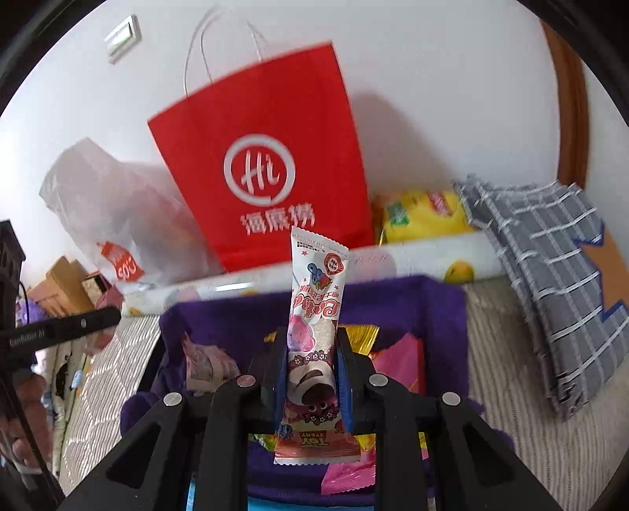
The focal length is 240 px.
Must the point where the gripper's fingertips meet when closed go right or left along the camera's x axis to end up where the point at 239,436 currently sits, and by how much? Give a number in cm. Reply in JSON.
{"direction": "left", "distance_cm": 2.0}

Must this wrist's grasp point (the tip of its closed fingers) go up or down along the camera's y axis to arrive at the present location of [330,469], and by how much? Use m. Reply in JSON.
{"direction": "down", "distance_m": 0.101}

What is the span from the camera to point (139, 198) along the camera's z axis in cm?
27.8

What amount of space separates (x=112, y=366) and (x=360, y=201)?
0.47 meters

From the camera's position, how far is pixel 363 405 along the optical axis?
70 millimetres

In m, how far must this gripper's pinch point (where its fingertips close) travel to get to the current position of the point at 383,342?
0.12

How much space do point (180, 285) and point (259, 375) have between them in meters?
0.29

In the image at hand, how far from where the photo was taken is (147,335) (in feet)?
1.07

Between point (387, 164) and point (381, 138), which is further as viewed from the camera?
point (387, 164)

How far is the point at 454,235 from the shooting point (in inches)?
10.07

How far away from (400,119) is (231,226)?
294mm

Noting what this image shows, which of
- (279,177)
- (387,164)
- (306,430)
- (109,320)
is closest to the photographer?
(306,430)

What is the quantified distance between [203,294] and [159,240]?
111 mm

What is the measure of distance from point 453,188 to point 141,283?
1.758ft

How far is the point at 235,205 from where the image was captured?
278 millimetres

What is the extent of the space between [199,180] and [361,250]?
212 mm

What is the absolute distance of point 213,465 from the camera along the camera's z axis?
0.134 ft

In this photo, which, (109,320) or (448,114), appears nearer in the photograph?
(109,320)

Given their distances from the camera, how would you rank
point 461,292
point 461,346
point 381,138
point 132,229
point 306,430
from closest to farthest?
point 306,430 < point 461,346 < point 461,292 < point 132,229 < point 381,138

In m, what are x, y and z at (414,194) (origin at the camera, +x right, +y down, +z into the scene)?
(0.156, -0.118, 0.326)

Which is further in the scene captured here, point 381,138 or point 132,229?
point 381,138

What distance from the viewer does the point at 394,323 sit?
0.23 m

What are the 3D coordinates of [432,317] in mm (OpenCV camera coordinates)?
(114, 41, 204)

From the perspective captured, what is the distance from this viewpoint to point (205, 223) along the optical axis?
30.2cm

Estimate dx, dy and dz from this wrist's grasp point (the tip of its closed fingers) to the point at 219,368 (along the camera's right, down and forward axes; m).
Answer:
(-0.090, 0.056, 0.083)

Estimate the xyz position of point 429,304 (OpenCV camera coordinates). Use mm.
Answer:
(115, 30, 213)

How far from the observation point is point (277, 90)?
0.18 m
